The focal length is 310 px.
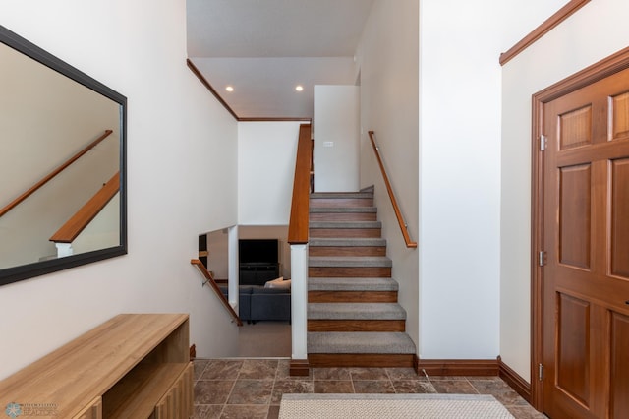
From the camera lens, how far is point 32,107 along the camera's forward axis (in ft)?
4.23

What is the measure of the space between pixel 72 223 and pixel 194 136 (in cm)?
176

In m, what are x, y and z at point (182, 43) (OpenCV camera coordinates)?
(-1.16, -1.45, 2.74)

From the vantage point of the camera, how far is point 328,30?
16.5 ft

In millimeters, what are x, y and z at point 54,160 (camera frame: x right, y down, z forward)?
(-1181, -221, 1418)

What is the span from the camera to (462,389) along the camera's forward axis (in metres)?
2.26

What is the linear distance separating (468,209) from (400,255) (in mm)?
796

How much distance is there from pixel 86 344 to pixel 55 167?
0.83 m

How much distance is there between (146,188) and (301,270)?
127 cm

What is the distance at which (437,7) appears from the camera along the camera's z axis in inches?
94.1

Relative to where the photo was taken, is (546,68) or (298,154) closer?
(546,68)

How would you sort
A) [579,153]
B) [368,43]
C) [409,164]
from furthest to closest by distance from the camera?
1. [368,43]
2. [409,164]
3. [579,153]

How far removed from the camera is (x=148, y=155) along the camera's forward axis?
7.34 ft

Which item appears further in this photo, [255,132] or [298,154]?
[255,132]

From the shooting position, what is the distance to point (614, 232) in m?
1.58

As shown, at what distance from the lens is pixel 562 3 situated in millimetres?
2229

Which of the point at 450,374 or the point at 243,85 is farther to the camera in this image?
the point at 243,85

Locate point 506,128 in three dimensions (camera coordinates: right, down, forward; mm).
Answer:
(1444, -609, 2346)

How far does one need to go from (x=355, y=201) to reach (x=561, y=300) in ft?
9.30

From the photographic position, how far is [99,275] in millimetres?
1724

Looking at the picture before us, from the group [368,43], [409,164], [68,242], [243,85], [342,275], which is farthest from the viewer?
[243,85]

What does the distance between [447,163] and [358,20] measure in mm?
3400
